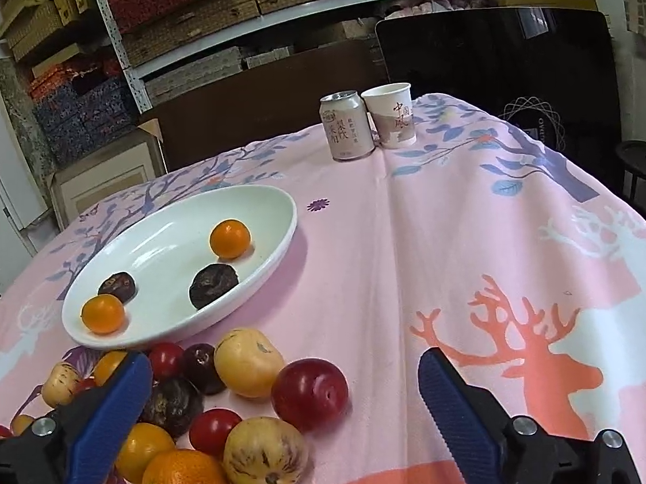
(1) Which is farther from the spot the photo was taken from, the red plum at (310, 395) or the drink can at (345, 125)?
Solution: drink can
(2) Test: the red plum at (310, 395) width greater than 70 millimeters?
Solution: Nope.
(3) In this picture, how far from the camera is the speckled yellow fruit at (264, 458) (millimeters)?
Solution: 133
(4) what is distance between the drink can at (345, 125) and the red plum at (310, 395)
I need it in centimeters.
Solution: 38.6
